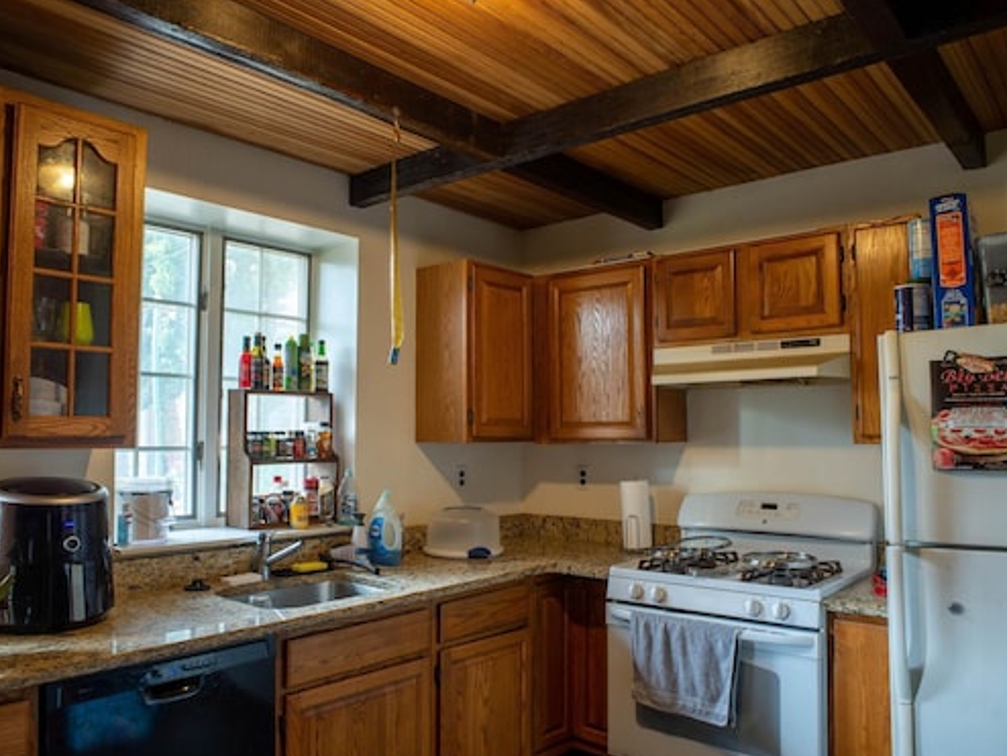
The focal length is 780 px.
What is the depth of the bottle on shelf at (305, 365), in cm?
318.6
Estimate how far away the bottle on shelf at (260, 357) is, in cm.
300.4
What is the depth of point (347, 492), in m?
3.154
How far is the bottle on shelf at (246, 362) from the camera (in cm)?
297.8
